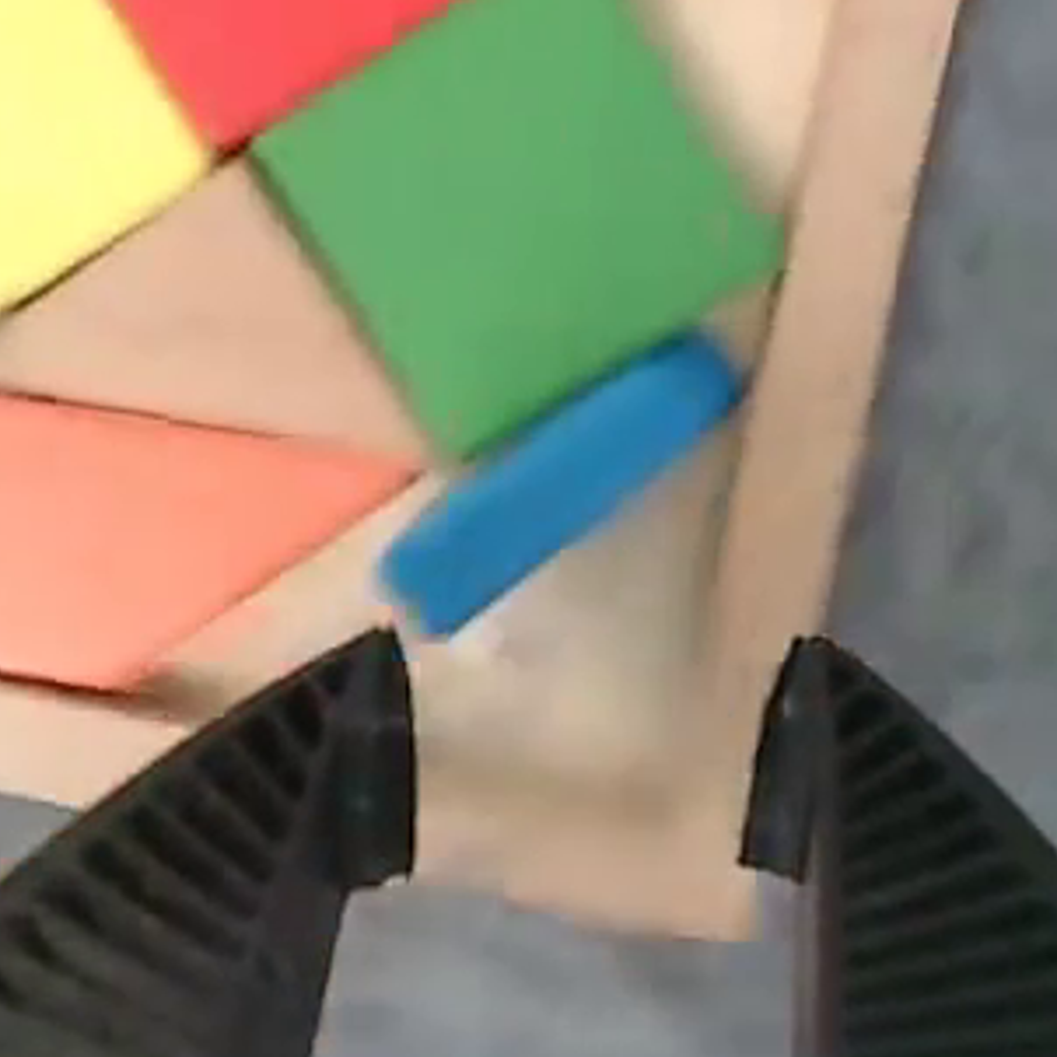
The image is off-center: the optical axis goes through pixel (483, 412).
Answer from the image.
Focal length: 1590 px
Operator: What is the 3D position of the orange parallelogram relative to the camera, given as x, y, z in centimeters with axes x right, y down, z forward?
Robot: (-4.7, 1.1, 16.0)
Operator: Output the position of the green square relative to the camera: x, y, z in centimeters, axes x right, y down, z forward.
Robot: (0.3, -2.2, 15.5)
